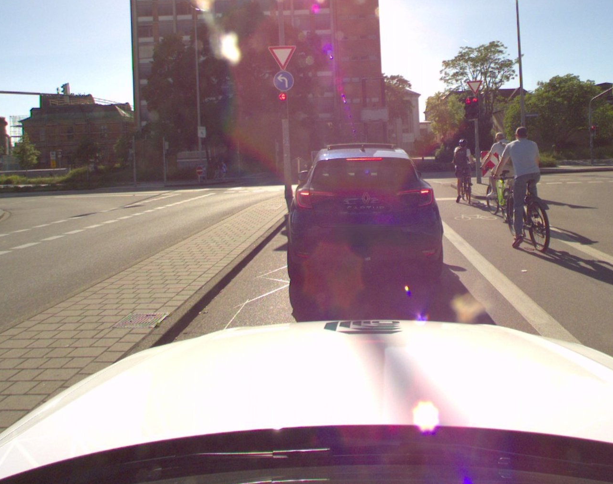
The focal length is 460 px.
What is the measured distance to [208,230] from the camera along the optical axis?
28.2 ft

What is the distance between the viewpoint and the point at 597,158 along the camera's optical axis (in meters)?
39.4

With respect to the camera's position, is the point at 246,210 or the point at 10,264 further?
the point at 246,210

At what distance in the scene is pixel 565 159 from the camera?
1617 inches

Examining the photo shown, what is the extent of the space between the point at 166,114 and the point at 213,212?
128ft

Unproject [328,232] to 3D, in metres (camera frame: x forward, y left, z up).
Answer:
(5.01, -0.26, 0.11)

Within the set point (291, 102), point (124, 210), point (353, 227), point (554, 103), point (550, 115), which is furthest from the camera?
point (291, 102)

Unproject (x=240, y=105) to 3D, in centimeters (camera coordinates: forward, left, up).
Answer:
(5083, 739, 1509)

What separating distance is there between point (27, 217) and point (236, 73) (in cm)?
3950

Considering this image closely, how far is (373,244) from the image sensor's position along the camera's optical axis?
5.00 m

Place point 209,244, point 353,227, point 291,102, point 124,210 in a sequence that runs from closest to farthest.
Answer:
point 353,227
point 209,244
point 124,210
point 291,102

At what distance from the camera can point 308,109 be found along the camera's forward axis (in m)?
58.5

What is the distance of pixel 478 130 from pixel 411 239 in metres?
34.9

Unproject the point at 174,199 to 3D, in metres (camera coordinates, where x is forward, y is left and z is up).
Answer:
(18.13, 4.92, 1.67)

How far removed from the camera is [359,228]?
5.04m

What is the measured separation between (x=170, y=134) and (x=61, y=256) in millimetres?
42042

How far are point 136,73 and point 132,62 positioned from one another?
199cm

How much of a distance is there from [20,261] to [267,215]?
4379mm

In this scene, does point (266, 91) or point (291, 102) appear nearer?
point (266, 91)

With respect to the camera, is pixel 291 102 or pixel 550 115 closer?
pixel 550 115

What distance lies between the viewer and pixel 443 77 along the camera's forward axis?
207 ft

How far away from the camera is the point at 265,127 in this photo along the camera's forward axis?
50.7 metres

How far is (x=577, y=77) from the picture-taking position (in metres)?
39.3
